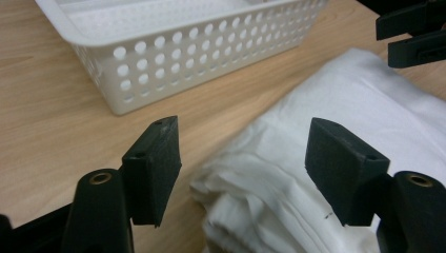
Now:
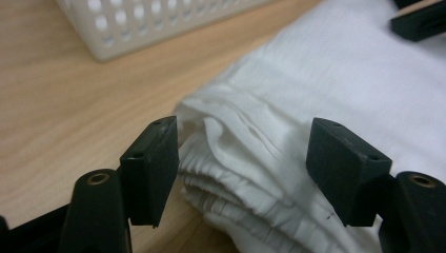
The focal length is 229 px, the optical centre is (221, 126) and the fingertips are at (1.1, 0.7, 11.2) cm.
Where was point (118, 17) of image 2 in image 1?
[141, 78]
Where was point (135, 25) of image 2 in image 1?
[154, 83]
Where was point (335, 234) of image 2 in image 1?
out of view
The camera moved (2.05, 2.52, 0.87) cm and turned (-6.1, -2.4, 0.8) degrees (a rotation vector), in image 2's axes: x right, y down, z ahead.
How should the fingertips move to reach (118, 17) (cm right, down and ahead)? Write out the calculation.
In image 1: (141, 78)
Lens distortion: small
With the camera's turn undone = (141, 78) rotated by (6.1, 2.4, -0.8) degrees = (149, 54)
Parallax in y = 54 − 17 = 37 px
Pixels from centre = 54 − 126 = -72 px
Depth = (focal length × move down − pixels from centre × move ahead) / parallax = (229 × 2.52 − (-72) × 0.87) / 37 = (577.08 − (-62.64)) / 37 = 639.72 / 37 = 17.3 cm
Right of the camera = (x − centre x) × depth / focal length = (118 − 221) × 17.3 / 229 = -7.8 cm
Down from the camera = (y − centre y) × depth / focal length = (17 − 126) × 17.3 / 229 = -8.2 cm
From the fingertips = (right, down, depth) − fingertips = (-7.8, -8.2, 17.3) − (1.1, 0.7, 11.2) = (-8.9, -8.9, 6.1) cm
Between the fingers? no
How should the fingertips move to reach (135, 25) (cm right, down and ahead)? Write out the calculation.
In image 1: (154, 83)
Lens distortion: small
With the camera's turn undone = (154, 83) rotated by (6.1, 2.4, -0.8) degrees = (162, 59)
Parallax in y = 59 − 25 = 34 px
Pixels from centre = 59 − 126 = -67 px
Depth = (focal length × move down − pixels from centre × move ahead) / parallax = (229 × 2.52 − (-67) × 0.87) / 34 = (577.08 − (-58.29)) / 34 = 635.37 / 34 = 18.7 cm
Right of the camera ≈ -7.2 cm
Down from the camera ≈ -8.3 cm
From the fingertips = (right, down, depth) − fingertips = (-7.2, -8.3, 18.7) − (1.1, 0.7, 11.2) = (-8.3, -9.0, 7.5) cm
Between the fingers? no
